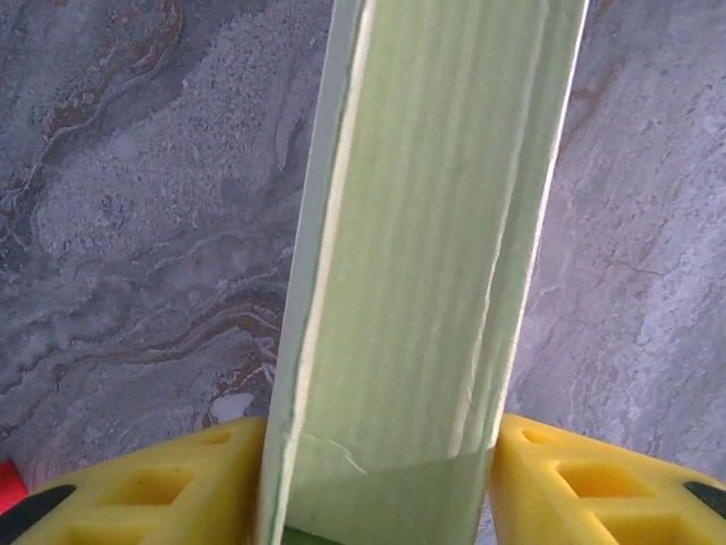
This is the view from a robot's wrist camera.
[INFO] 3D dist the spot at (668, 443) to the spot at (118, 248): 0.243 m
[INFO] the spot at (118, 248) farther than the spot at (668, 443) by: 0.035 m
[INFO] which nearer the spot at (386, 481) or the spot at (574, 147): the spot at (386, 481)
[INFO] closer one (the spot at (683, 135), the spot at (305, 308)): the spot at (305, 308)
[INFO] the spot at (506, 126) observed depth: 0.072 m
